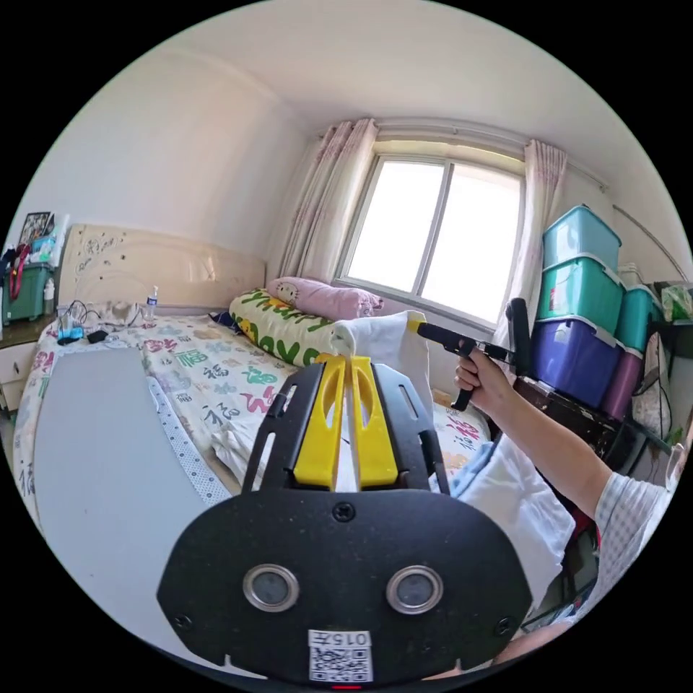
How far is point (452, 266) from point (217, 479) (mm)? Around 1817 mm, point to point.
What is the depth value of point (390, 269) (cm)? Close to 163.5 cm.
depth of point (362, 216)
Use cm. It's about 162.7 cm away.
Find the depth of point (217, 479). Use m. 0.311 m or so.
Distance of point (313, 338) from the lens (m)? Estimated at 1.009 m.
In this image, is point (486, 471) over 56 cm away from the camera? nope
